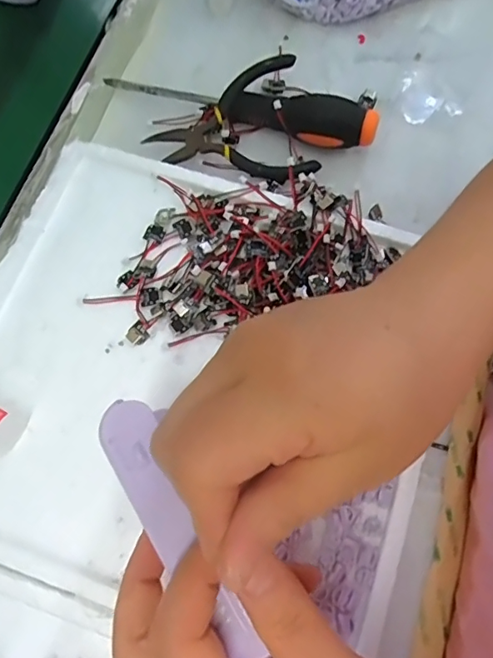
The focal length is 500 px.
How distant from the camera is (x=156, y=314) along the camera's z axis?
30.0cm

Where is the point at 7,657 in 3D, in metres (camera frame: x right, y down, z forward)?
(-0.121, 0.167, 0.254)

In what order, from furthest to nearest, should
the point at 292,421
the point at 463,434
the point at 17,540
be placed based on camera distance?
the point at 463,434
the point at 17,540
the point at 292,421

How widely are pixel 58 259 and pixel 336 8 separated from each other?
0.28 meters

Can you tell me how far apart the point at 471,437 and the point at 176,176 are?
247 mm

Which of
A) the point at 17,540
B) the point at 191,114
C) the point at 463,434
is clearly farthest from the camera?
the point at 191,114

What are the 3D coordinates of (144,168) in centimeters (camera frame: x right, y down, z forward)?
(-6.8, -10.7, 33.1)

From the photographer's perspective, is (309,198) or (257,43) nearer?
(309,198)

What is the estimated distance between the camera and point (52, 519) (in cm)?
26.9

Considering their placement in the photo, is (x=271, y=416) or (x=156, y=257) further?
(x=156, y=257)

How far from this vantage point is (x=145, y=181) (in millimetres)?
331

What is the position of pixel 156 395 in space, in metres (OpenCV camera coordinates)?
(-0.053, 0.039, 0.292)

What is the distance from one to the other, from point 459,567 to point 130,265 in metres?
0.26

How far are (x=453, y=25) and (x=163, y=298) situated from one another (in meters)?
0.32

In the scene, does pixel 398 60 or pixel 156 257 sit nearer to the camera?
pixel 156 257

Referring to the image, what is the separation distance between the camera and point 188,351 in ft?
0.98

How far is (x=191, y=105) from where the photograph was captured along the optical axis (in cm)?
36.2

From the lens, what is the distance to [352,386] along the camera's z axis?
139 mm

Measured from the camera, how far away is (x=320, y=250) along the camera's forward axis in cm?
30.4

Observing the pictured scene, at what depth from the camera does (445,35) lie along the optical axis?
1.261 ft

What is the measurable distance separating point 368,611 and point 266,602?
116mm

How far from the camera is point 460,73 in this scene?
0.37 metres

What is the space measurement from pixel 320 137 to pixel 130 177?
0.429 ft
